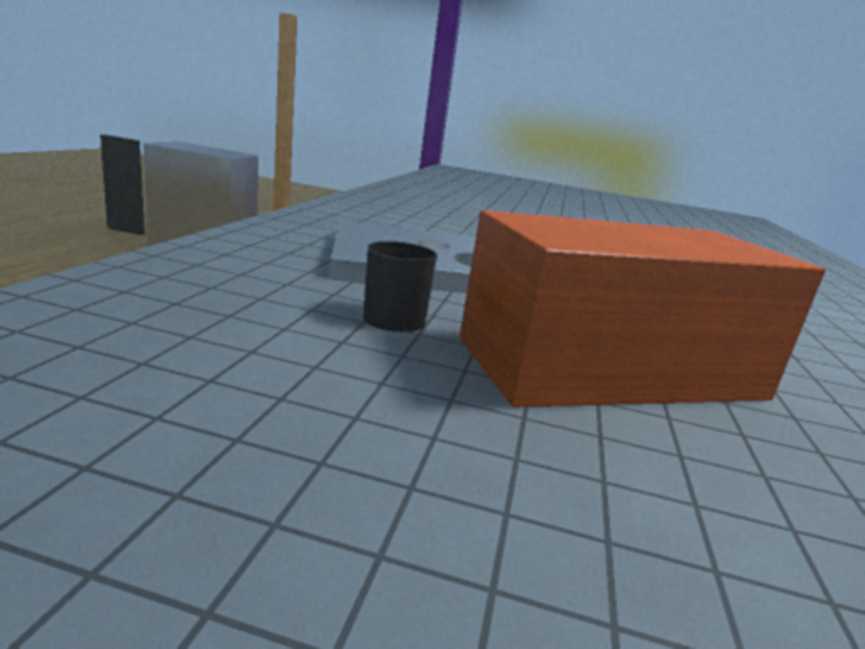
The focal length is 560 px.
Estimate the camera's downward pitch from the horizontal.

21°

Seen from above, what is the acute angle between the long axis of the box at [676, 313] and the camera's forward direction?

71°

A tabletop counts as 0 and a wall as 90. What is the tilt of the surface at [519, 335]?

89°

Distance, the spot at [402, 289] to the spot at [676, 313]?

15.8 centimetres

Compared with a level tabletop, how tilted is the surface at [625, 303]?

90°

